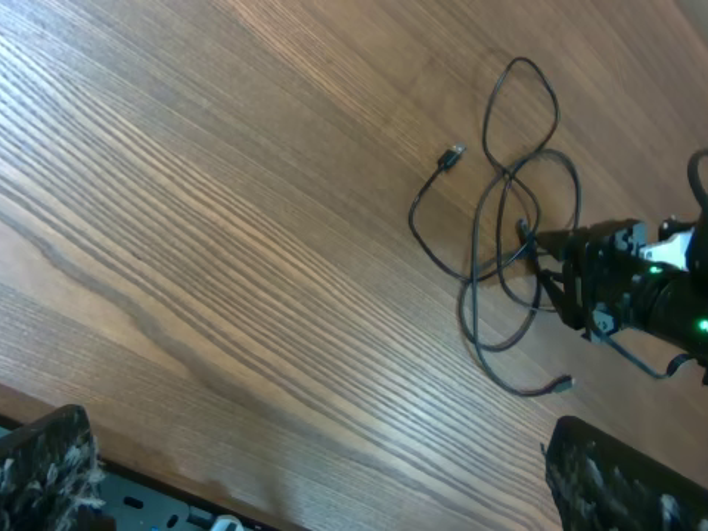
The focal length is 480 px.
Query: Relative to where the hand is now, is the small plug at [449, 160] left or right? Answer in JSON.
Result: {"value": "right"}
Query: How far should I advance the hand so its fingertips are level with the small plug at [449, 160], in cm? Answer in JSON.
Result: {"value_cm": 39.9}
